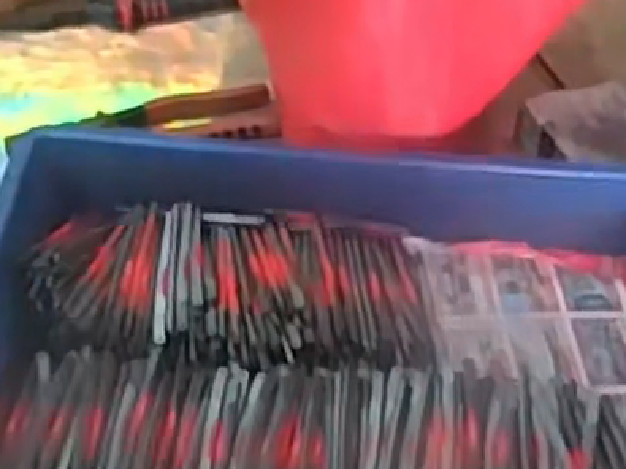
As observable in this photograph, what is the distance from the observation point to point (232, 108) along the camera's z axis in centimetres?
82.8

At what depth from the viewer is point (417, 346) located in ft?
2.184

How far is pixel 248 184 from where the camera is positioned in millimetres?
708

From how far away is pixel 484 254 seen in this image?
0.732 metres

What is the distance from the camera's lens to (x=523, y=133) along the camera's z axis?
0.804 m

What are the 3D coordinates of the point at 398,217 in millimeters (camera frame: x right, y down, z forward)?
(56, -11, 729)

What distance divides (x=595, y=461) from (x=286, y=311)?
0.634 feet

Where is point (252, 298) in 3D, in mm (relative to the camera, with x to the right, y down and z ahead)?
(-37, 39, 649)

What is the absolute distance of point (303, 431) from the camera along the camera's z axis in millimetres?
597

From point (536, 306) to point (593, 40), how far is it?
0.940 feet

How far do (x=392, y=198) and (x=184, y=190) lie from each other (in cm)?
13.7

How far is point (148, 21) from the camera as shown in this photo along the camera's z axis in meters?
0.894

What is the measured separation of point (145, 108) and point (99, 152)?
11.2cm

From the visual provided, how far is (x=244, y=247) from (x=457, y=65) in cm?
18.1

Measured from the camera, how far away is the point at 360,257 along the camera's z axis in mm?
706

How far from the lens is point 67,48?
2.879ft

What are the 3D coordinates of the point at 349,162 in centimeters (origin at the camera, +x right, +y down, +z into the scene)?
(2.3, -4.7, 71.6)
